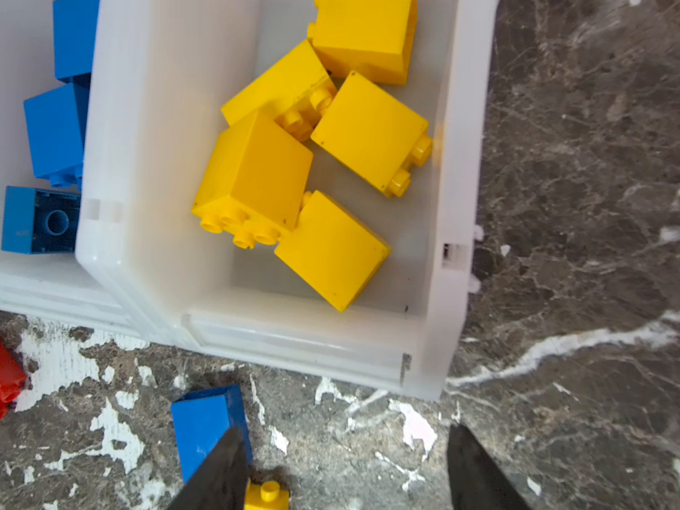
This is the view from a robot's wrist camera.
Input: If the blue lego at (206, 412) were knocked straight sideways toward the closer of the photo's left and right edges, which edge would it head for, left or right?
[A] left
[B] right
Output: [A]
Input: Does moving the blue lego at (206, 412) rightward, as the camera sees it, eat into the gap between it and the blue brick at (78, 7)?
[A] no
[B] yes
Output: [A]
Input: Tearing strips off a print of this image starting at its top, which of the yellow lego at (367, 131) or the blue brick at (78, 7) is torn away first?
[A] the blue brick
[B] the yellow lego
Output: [A]
